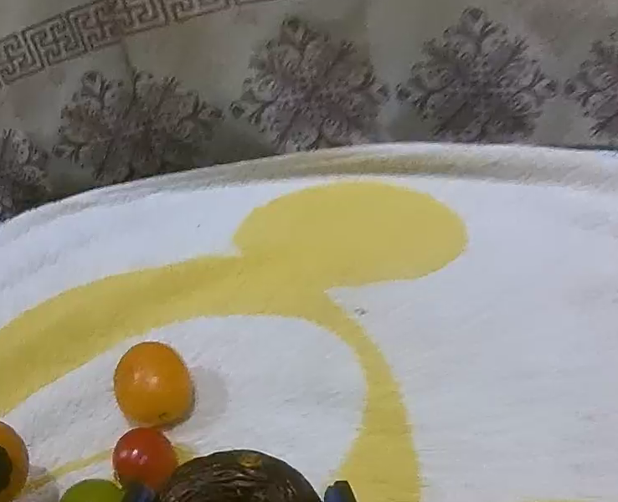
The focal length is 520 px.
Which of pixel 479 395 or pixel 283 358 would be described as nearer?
pixel 479 395

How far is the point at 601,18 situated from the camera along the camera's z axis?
0.36 meters

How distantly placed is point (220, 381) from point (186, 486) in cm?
13.4

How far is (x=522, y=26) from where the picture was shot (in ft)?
1.26

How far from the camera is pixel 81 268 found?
33.9cm

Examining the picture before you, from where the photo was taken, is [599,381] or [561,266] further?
[561,266]

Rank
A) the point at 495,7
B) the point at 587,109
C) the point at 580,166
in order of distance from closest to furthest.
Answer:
the point at 580,166
the point at 495,7
the point at 587,109

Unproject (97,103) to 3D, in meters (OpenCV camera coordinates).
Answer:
(-0.203, -0.158, 0.476)

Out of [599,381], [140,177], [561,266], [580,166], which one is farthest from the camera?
[140,177]

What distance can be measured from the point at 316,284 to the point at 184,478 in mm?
184

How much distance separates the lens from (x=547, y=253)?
27.7 cm

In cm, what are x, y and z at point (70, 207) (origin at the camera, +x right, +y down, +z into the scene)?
(-21.2, -4.7, 43.3)

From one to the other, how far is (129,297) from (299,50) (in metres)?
0.27

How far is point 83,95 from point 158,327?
0.32 m

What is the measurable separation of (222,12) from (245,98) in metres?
0.08

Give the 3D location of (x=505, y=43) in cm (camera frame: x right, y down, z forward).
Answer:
(16.9, -18.4, 39.6)

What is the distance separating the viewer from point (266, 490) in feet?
0.33

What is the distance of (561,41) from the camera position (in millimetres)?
387

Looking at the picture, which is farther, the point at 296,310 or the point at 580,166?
the point at 580,166

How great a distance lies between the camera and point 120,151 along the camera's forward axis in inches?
20.09

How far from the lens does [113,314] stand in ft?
0.95

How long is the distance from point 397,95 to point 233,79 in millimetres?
143

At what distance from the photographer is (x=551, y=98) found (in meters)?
0.42
